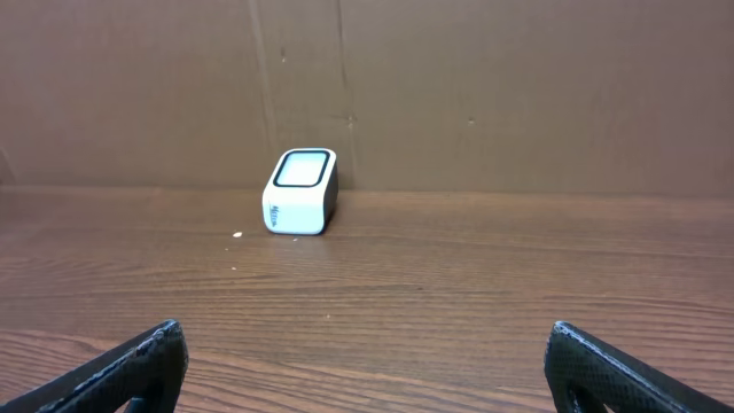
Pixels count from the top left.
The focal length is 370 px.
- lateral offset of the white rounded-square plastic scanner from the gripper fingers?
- Left by 3.5 inches
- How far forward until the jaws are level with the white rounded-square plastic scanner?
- 16.1 inches
